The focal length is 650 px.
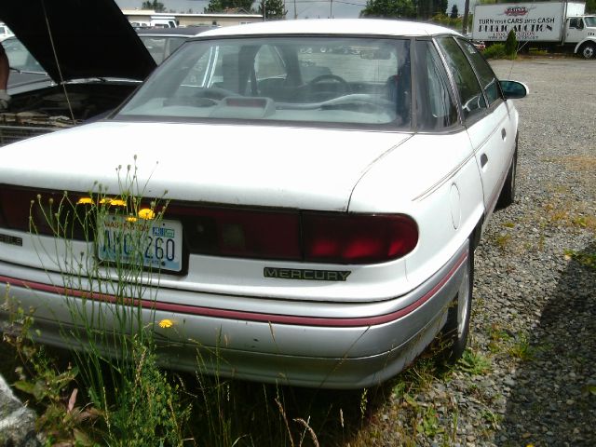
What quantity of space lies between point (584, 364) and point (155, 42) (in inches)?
226

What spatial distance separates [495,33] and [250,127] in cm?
3618

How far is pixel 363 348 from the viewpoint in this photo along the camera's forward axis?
2.04 meters

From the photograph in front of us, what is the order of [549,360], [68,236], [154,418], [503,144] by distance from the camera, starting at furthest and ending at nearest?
[503,144]
[549,360]
[68,236]
[154,418]

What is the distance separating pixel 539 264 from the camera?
14.2 feet

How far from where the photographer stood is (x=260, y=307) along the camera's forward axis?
6.81 feet

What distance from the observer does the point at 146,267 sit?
222cm

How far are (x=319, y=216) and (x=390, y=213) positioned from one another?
0.73ft

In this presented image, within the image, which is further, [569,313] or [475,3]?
[475,3]

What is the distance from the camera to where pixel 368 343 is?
2039 millimetres

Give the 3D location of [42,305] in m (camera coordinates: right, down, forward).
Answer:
(-0.90, 0.29, 2.31)

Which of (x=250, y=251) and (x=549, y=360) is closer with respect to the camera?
(x=250, y=251)

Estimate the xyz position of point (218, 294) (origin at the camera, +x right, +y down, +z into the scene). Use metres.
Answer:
(-0.26, 0.23, 2.13)

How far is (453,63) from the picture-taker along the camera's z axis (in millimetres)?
3484

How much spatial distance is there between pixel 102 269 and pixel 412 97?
1.50 m

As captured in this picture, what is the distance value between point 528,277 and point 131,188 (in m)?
2.83

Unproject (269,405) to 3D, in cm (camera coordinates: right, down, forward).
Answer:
(-11, 71, 256)

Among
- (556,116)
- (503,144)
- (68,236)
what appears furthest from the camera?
(556,116)

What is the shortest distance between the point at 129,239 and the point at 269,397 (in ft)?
2.99

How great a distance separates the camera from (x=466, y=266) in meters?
2.85

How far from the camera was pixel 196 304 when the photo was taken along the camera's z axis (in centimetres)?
213

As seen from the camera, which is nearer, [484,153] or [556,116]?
[484,153]

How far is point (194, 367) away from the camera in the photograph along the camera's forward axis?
2.21 meters
